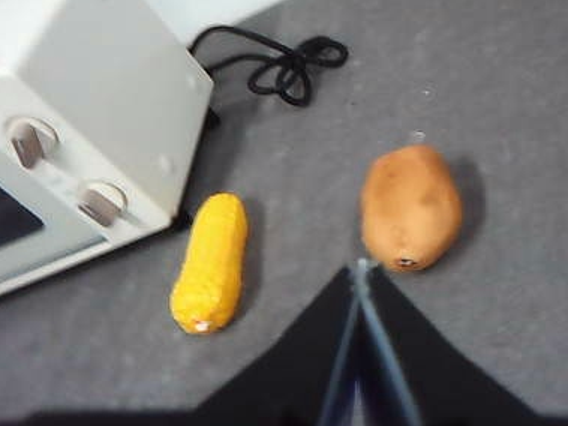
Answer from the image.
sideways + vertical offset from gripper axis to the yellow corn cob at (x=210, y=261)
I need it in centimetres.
Shift 11.1 centimetres to the left and 17.9 centimetres down.
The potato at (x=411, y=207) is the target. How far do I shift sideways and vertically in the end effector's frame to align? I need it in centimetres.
The alignment correction needed for the potato at (x=411, y=207) in the gripper's frame is 2.8 centimetres to the right and 10.7 centimetres down.
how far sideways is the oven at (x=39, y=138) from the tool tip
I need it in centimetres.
23.8 centimetres to the left or so.
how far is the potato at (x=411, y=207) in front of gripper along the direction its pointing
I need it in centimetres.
Approx. 25.1 centimetres.
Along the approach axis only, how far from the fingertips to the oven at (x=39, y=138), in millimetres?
353 millimetres more.
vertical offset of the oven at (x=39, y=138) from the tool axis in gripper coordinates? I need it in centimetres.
The up/down offset of the oven at (x=39, y=138) from the tool axis, in gripper coordinates, is 10.0 centimetres down.
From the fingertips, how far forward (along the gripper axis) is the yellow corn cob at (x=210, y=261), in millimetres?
Looks like 311 millimetres.
